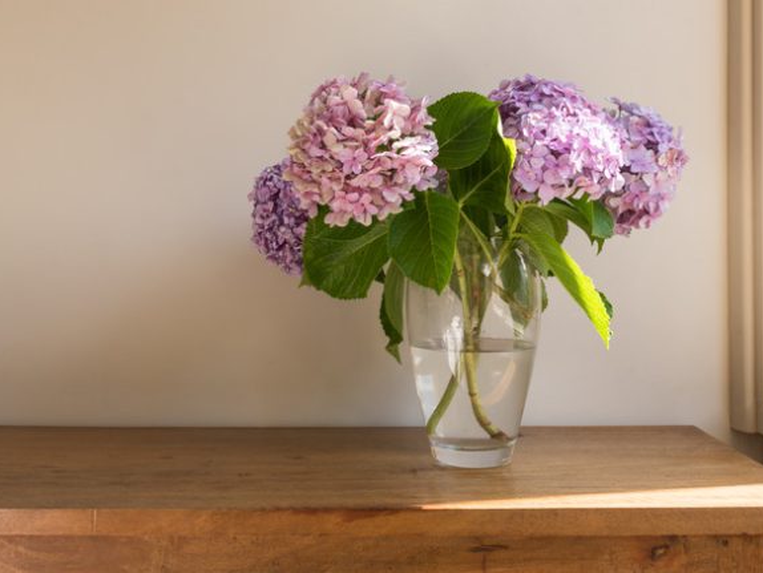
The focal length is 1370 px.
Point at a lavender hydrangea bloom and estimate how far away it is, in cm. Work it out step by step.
Location: (360, 150)
Edges: (299, 198), (423, 101)
Size in pixels = sqrt((423 - 299)**2 + (198 - 101)**2) = 157 px
Real size ~ 14.6 cm
Depth = focal length * real size / size in pixels = 1370 * 14.6 / 157 = 127.4 cm
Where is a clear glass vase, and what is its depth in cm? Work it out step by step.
Location: (476, 352)
Edges: (463, 467), (492, 241)
Size in pixels = sqrt((492 - 463)**2 + (467 - 241)**2) = 228 px
Real size ~ 23.3 cm
Depth = focal length * real size / size in pixels = 1370 * 23.3 / 228 = 140.0 cm
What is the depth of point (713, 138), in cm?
166.5
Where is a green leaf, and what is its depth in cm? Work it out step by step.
Location: (573, 281)
Edges: (536, 233), (612, 335)
Size in pixels = sqrt((612 - 536)**2 + (335 - 233)**2) = 127 px
Real size ~ 12.5 cm
Depth = focal length * real size / size in pixels = 1370 * 12.5 / 127 = 134.8 cm
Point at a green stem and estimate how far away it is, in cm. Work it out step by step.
Location: (471, 355)
Edges: (455, 251), (489, 435)
Size in pixels = sqrt((489 - 455)**2 + (435 - 251)**2) = 187 px
Real size ~ 19.0 cm
Depth = focal length * real size / size in pixels = 1370 * 19.0 / 187 = 139.2 cm
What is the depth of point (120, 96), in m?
1.667
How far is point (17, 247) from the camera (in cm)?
167.2
